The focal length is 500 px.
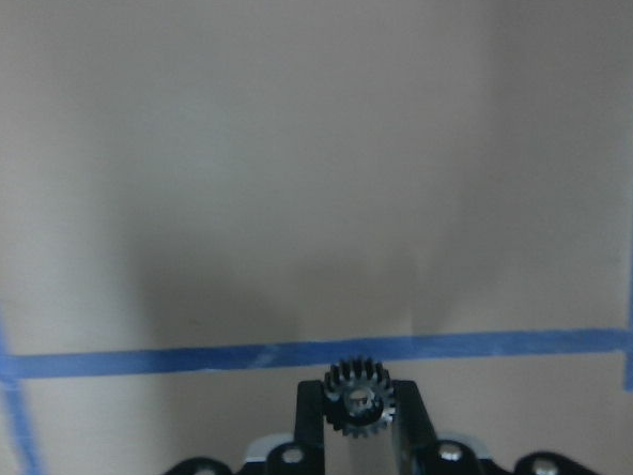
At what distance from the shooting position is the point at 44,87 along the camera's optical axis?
0.166 m

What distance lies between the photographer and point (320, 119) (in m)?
0.166

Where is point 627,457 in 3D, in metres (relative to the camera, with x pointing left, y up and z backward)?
(-0.123, -0.087, -0.195)

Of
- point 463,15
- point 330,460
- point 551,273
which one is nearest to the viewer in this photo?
point 330,460

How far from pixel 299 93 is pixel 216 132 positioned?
1.22 inches

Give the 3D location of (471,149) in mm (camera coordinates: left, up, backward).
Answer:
(-52, 30, -167)

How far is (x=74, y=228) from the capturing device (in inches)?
7.01

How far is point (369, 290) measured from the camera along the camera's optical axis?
0.181m

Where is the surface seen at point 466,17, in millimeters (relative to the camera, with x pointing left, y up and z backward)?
(-48, 70, -157)

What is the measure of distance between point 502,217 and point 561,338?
52mm

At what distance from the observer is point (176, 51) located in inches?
6.38

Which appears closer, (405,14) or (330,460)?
(330,460)

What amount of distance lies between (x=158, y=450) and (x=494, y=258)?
15.1cm

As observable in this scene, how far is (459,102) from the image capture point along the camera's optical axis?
6.43 inches

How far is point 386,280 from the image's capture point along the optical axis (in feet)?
0.588

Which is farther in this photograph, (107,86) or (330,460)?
(107,86)

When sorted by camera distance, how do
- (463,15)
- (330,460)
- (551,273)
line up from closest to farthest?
(330,460) < (463,15) < (551,273)

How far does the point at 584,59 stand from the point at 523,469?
0.127m

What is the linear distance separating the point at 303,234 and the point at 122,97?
0.251 ft

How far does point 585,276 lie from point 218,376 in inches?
5.51

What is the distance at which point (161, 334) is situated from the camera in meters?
0.187

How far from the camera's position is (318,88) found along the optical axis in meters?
0.163

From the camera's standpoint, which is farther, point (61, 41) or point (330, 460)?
point (61, 41)
